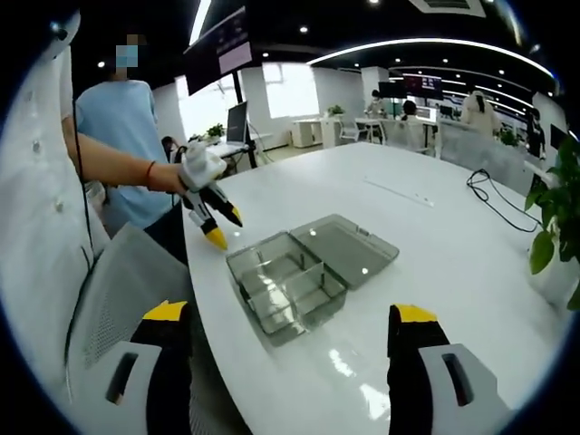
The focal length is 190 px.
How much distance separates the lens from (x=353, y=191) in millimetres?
538

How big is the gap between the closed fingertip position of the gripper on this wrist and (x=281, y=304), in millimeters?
140

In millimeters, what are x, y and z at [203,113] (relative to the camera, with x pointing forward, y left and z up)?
(3937, 2214, 2732)

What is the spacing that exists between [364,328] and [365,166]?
26.44 inches

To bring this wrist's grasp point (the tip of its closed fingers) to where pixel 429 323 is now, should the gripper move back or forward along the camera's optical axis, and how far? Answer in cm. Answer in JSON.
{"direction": "back", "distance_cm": 2.7}

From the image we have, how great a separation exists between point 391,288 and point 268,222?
30.6 cm

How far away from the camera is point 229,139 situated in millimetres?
1040

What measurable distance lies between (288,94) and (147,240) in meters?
5.617

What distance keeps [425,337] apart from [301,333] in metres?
0.163

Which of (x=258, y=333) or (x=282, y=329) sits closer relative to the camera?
(x=282, y=329)

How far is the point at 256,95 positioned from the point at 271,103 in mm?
495

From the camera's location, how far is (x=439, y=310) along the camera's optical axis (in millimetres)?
189

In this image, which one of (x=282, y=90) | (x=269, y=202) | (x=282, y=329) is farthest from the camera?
(x=282, y=90)

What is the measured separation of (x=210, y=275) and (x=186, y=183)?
0.175 meters

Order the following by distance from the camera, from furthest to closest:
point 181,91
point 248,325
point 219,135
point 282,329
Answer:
point 181,91
point 219,135
point 248,325
point 282,329

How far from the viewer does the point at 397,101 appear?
269.8 cm

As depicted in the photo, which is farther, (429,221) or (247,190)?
(247,190)

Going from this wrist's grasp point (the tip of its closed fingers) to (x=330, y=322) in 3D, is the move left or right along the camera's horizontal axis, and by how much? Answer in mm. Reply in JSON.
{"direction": "right", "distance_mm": 48}

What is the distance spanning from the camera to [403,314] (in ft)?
0.386

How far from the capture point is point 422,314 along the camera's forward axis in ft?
0.369

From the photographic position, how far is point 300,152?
428.5 centimetres

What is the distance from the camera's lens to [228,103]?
13.421 ft

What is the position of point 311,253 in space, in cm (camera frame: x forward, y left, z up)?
(28.1, -3.0, -4.7)

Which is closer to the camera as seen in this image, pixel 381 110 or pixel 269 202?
pixel 269 202

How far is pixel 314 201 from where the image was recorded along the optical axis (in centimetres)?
51.3

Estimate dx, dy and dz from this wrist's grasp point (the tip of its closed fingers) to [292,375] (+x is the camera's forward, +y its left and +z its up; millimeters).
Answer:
(41, 2, -113)

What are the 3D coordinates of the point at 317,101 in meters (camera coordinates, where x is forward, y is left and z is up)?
(5.005, -0.818, 3.656)
